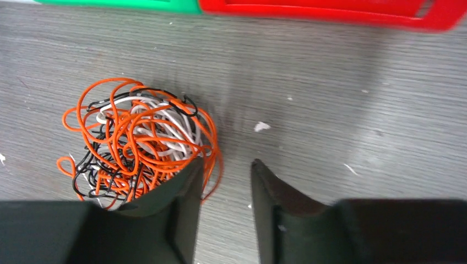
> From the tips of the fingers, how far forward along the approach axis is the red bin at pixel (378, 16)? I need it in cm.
4.6 centimeters
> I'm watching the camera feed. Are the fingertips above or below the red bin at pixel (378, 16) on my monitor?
Below
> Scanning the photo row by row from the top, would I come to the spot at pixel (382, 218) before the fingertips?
No
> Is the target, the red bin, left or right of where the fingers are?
Right
